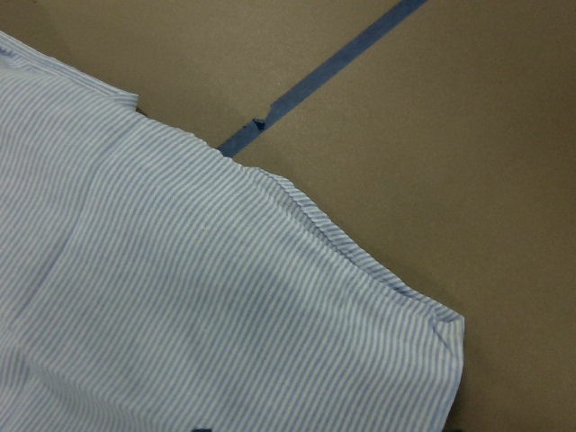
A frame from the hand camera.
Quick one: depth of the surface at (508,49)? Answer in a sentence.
As far as I can tell, the surface at (508,49) is 200 millimeters from the camera.
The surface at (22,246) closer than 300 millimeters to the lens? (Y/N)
Y.
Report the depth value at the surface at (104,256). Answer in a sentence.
In this image, the depth of the surface at (104,256) is roughly 176 millimeters.
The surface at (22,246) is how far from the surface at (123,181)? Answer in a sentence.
From the surface at (123,181) to the surface at (22,246) it is 55 millimeters.
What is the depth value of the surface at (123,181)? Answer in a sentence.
The surface at (123,181) appears at a camera distance of 180 millimeters.
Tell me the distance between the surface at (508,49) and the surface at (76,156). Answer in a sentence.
The segment joining the surface at (508,49) and the surface at (76,156) has a length of 209 millimeters.
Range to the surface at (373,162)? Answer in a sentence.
Measured from the camera, the surface at (373,162) is 194 millimeters away.
